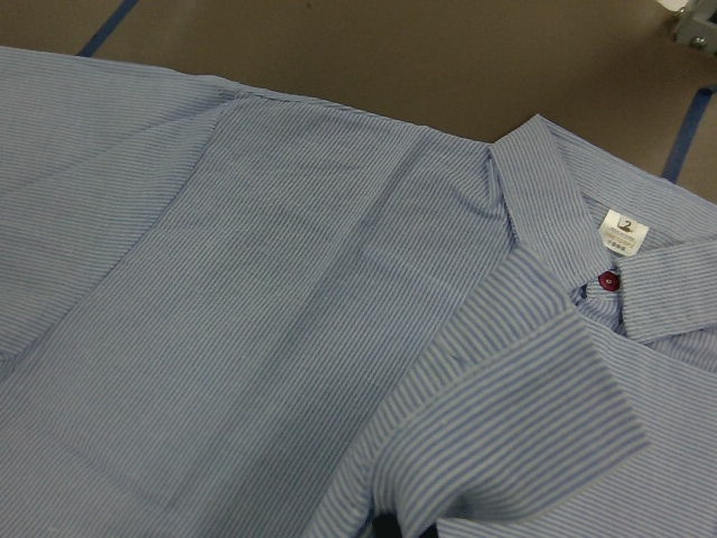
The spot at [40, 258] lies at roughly 31.7 centimeters from the camera.
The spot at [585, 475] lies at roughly 14.7 centimeters from the camera.
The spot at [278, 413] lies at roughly 28.6 centimeters from the camera.
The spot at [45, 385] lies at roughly 29.4 centimeters from the camera.
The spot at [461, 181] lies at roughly 33.0 centimeters from the camera.
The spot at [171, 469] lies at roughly 27.6 centimeters from the camera.
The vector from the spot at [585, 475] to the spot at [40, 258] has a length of 31.7 centimeters.
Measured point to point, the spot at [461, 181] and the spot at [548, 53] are 12.4 centimeters apart.
